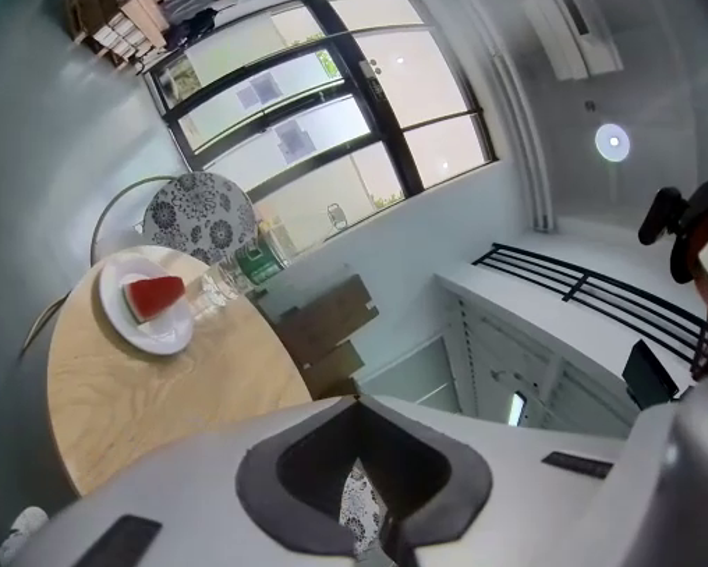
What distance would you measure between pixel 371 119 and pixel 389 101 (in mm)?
407

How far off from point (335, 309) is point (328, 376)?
1.198 meters

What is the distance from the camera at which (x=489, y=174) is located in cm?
267.2

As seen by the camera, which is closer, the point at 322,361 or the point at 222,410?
the point at 222,410

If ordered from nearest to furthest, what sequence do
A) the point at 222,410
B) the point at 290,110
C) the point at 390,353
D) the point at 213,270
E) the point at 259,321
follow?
the point at 222,410 < the point at 213,270 < the point at 259,321 < the point at 290,110 < the point at 390,353

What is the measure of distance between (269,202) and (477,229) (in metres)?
2.936

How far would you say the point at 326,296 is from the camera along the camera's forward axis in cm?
242.6

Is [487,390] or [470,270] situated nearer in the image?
[470,270]

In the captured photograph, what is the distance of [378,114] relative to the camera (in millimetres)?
2360

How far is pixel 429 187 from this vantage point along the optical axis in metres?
2.785

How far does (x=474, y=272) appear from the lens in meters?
2.572

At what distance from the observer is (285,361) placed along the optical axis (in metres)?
0.545

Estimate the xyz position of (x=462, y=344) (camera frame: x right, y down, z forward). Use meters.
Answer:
(1.968, 1.107, 3.482)

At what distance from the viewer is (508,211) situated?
2.912 meters

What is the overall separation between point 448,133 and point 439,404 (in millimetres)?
5026

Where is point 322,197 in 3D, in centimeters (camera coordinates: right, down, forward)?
(-40.0, -110.8, 258.4)

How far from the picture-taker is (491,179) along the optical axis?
106.02 inches
